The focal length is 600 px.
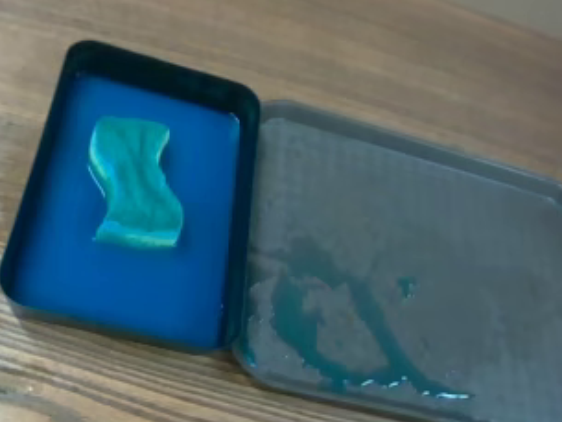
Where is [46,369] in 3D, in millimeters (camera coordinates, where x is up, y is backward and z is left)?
(-117, -414, 173)

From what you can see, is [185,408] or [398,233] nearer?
[185,408]

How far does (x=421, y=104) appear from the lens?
73.4 cm

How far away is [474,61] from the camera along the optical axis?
0.814m

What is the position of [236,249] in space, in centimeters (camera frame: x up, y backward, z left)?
(-3.3, -51.4, 3.9)

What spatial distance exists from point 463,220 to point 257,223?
9.11 inches

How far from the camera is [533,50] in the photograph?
0.878 meters

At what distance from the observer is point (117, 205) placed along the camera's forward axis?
47.3 centimetres

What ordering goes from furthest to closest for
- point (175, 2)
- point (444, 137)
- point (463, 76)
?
point (463, 76) > point (444, 137) > point (175, 2)

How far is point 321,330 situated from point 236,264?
0.094m

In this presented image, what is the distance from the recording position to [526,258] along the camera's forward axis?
2.184 feet

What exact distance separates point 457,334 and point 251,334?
203mm

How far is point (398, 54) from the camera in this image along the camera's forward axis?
0.764 meters

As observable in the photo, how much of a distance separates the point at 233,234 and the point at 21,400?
0.224m

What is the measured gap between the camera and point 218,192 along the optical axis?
1.804ft

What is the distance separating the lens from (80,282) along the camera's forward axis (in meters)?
0.454

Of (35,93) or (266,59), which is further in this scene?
(266,59)

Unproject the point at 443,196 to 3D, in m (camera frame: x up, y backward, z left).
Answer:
(0.014, -0.665, -0.164)

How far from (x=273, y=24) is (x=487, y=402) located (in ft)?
1.482

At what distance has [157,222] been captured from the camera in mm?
478

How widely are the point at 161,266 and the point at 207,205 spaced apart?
0.077 meters

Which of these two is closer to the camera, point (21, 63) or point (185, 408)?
point (185, 408)

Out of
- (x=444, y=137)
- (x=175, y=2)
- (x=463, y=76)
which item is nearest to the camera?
(x=175, y=2)
